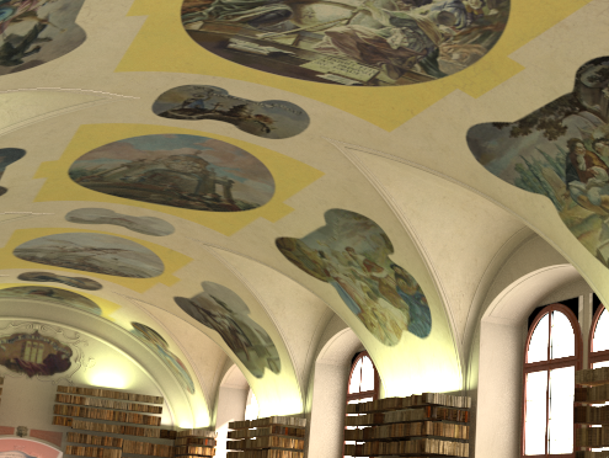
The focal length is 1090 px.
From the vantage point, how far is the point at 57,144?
18.1 metres

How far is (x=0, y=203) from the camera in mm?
21433

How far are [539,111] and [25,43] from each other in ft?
21.5

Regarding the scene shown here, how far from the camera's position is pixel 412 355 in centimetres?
2152

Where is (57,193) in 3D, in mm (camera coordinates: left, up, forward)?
(4934, 699, 21637)

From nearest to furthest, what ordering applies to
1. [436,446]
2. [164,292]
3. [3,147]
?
[3,147] < [436,446] < [164,292]

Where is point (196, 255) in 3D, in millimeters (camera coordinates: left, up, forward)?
(2544, -622, 25538)

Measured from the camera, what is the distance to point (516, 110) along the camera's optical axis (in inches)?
571

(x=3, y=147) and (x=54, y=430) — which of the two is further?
(x=54, y=430)

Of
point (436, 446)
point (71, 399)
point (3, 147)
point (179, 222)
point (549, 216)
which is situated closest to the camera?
point (549, 216)

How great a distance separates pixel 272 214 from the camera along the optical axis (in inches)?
840

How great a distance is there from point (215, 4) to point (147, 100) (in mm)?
3644

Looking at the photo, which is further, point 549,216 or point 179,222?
point 179,222

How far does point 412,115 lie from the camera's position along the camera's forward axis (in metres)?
15.7

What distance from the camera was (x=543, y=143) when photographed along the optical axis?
1482 centimetres

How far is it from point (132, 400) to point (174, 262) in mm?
9266

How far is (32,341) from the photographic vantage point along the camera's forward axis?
34347 mm

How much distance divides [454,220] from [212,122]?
4.54m

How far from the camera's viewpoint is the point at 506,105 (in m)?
14.5

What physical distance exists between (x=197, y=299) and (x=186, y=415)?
8195 millimetres

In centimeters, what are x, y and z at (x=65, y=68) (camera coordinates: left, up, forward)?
(315, 212, 1433)

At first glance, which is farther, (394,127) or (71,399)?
(71,399)

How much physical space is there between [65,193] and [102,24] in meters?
9.14
